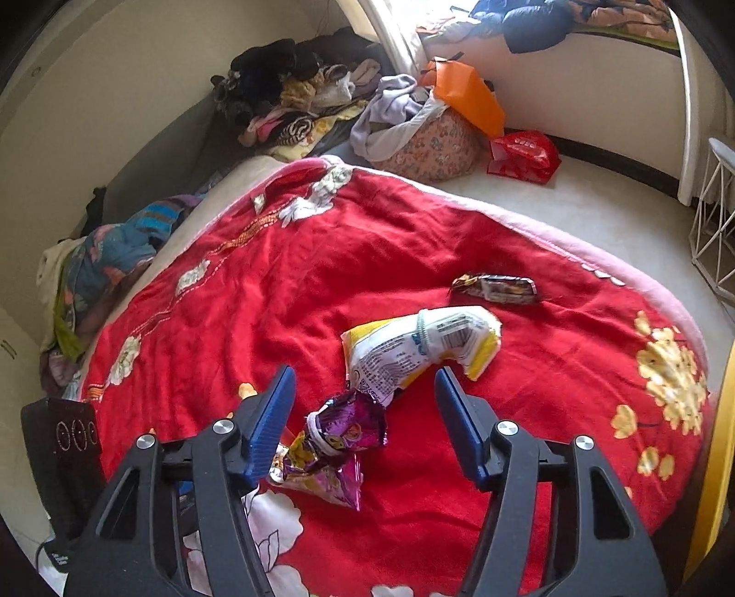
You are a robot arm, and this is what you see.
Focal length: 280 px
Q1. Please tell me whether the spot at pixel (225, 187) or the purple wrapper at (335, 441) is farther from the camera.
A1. spot at pixel (225, 187)

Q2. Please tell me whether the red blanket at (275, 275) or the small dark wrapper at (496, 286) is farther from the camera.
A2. red blanket

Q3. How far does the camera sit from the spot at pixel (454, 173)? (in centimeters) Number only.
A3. 118.4

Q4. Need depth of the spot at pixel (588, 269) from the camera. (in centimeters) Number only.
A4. 15.2

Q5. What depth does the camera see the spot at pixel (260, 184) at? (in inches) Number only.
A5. 23.7

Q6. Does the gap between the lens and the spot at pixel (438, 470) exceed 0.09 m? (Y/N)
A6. Y

